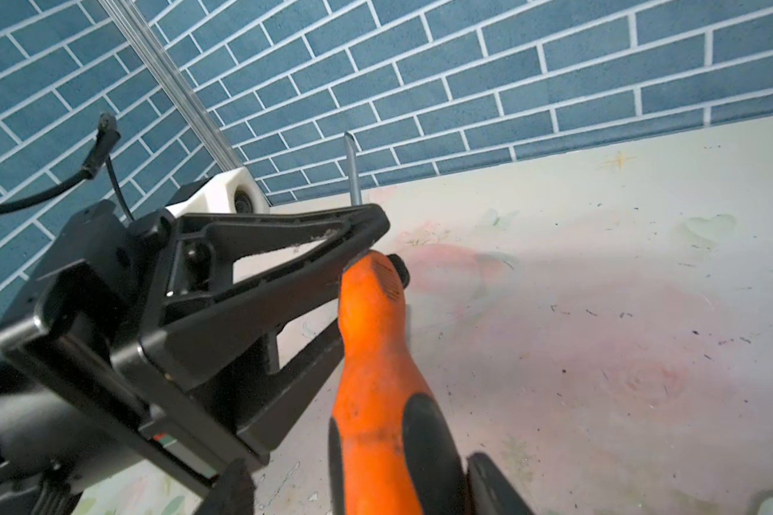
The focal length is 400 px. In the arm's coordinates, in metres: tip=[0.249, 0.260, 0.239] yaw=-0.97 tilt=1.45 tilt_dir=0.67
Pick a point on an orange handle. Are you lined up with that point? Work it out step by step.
Orange handle: pixel (392, 450)
Spot straight below the gripper: (349, 476)
Gap right in the picture ≈ 0.015 m
Gap up in the picture ≈ -0.004 m
Picture right, in the arm's axes = (cos(yaw), sin(yaw)) = (cos(-0.97), sin(-0.97)) = (0.565, -0.825)
Picture up, in the arm's axes = (-sin(yaw), cos(yaw)) = (0.825, 0.565)
Move = gap right · picture right + gap up · picture up = 0.015 · (0.565, -0.825) + (-0.004) · (0.825, 0.565) = (0.005, -0.015) m
New position = tip + move = (0.249, 0.260) + (0.005, -0.015) = (0.254, 0.245) m
Length of the move = √(0.005² + (-0.015)²) = 0.016 m
Lined up (within 0.02 m)? 0.016 < 0.02, so yes
